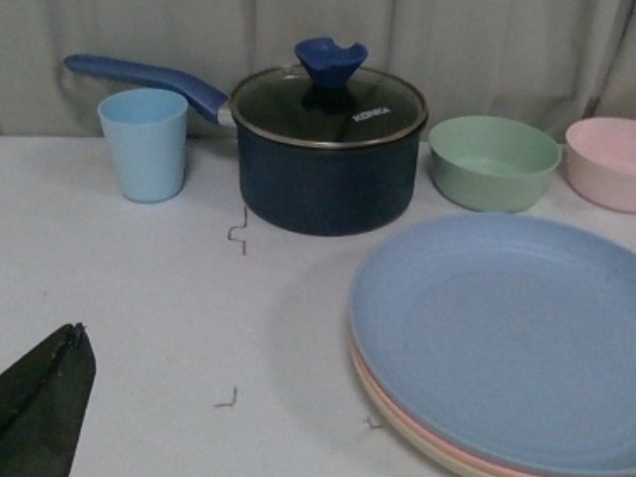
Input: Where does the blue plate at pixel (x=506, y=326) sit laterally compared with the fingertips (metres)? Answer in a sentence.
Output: Lining my fingers up with the blue plate at pixel (x=506, y=326) takes a sideways move of 0.135 m right.
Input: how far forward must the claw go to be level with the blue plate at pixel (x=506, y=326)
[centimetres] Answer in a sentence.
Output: The remaining forward travel before the fingers are even with the blue plate at pixel (x=506, y=326) is 27.6 cm.
